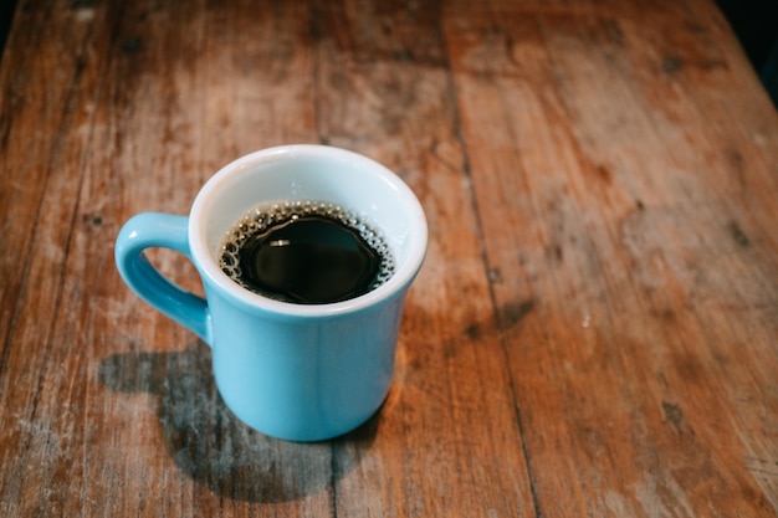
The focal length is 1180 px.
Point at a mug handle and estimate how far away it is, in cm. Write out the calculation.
Location: (149, 275)
Endpoints: (133, 216), (209, 344)
Size in pixels = √((209 − 133)² + (344 − 216)²) = 149 px
Real size ≈ 5.5 cm
Distance = focal length × real size / size in pixels = 1180 × 5.5 / 149 = 43.6 cm
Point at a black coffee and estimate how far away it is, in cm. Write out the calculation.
Location: (306, 254)
Endpoints: (223, 247), (392, 260)
Size in pixels = √((392 − 223)² + (260 − 247)²) = 169 px
Real size ≈ 6.5 cm
Distance = focal length × real size / size in pixels = 1180 × 6.5 / 169 = 45.4 cm
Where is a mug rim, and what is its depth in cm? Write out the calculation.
Location: (297, 308)
Endpoints: (188, 231), (426, 241)
Size in pixels = √((426 − 188)² + (241 − 231)²) = 238 px
Real size ≈ 8.4 cm
Distance = focal length × real size / size in pixels = 1180 × 8.4 / 238 = 41.6 cm
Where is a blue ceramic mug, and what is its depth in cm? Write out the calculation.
Location: (270, 332)
Endpoints: (235, 160), (339, 434)
Size in pixels = √((339 − 235)² + (434 − 160)²) = 293 px
Real size ≈ 10.9 cm
Distance = focal length × real size / size in pixels = 1180 × 10.9 / 293 = 43.9 cm
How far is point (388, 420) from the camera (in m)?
0.471
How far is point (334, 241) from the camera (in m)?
0.463
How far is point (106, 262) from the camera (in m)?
0.515
